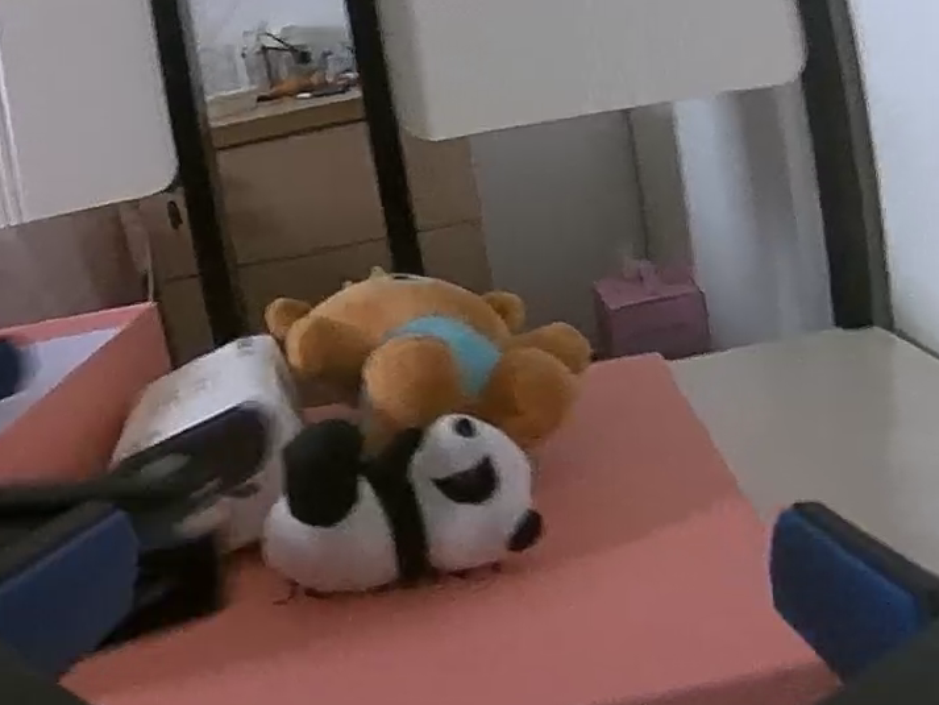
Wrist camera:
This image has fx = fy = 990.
Find the distance between the pink box seen at 649,311 and the camera. Use centimeters. Leave out the unit.
130.8
open gripper how much for the plush panda in centimeters? Leave out the unit.
5.9
What's the range from the camera to the orange plush bear in centimeters? Leave out the unit.
42.1
